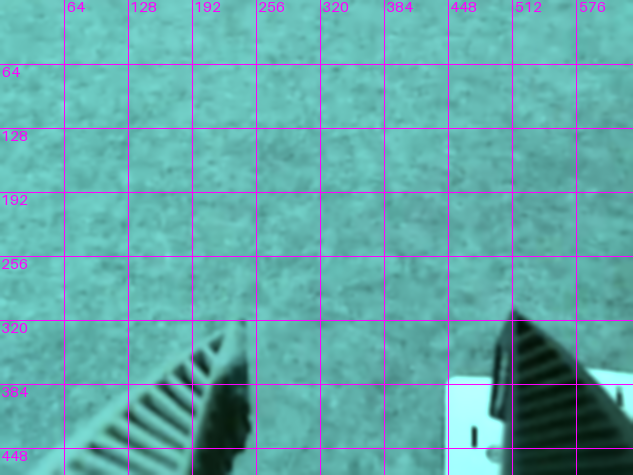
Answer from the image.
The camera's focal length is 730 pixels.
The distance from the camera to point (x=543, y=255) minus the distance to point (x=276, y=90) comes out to -0.079 m.
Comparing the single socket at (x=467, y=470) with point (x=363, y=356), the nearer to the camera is the single socket at (x=467, y=470).
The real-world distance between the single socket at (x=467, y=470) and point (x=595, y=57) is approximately 0.219 m.
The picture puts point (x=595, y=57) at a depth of 0.342 m.
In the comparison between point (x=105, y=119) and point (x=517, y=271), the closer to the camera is point (x=517, y=271).
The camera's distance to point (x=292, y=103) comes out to 0.347 m.
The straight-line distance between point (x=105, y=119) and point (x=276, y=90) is 0.085 m.
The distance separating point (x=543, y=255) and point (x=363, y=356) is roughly 0.080 m.
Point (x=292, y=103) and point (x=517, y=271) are 0.138 m apart.
